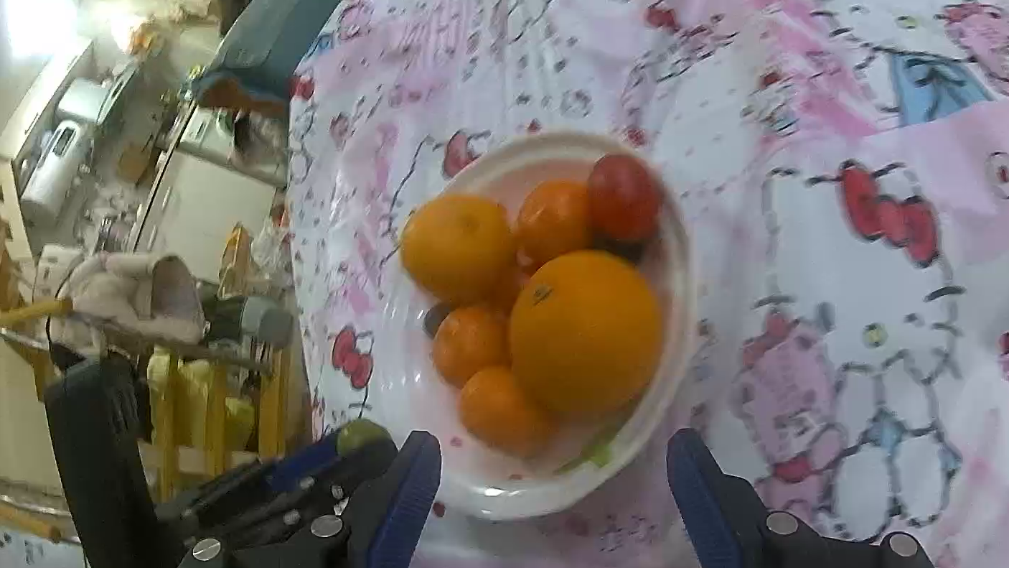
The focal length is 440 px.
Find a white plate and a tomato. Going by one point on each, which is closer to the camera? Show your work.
White plate: at (489, 484), depth: about 19.8 cm
Tomato: at (624, 189), depth: about 16.5 cm
Comparison: 16.5 < 19.8
Answer: tomato
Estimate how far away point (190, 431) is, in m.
1.247
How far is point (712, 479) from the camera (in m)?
0.089
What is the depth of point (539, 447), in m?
0.189
